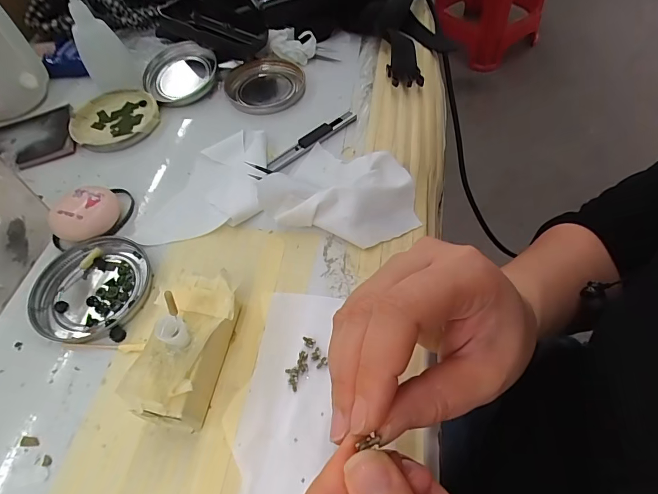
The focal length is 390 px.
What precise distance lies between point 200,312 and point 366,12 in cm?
36.1

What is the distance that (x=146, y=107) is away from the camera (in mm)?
385

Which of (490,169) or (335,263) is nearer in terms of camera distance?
(335,263)

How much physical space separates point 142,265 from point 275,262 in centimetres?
9.7

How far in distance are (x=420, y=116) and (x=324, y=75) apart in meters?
0.116

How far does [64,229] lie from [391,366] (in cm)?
26.8

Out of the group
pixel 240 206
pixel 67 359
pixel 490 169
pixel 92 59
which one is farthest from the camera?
pixel 490 169

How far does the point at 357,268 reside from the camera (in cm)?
27.1

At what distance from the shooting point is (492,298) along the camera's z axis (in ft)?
0.512

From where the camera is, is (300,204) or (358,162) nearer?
(300,204)

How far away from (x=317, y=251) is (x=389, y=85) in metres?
0.189

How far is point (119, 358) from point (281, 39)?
339 mm

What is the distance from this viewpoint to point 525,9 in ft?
5.886

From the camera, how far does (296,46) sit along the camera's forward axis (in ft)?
1.325

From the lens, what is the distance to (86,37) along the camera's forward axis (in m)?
0.364

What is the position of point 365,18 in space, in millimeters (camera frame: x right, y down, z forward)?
(39, -245, 416)

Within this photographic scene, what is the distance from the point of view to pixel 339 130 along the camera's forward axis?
346 millimetres

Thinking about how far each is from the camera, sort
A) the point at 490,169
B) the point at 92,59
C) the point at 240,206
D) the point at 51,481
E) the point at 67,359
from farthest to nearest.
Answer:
the point at 490,169 > the point at 92,59 > the point at 240,206 > the point at 67,359 > the point at 51,481

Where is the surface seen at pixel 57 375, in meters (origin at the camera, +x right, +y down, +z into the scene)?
(-0.170, 0.080, 0.242)

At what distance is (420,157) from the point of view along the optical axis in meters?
0.320

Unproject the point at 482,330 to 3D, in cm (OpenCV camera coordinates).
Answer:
(6.4, 3.5, 16.2)

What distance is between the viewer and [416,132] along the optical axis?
13.13 inches

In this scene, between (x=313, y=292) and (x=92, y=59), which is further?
(x=92, y=59)
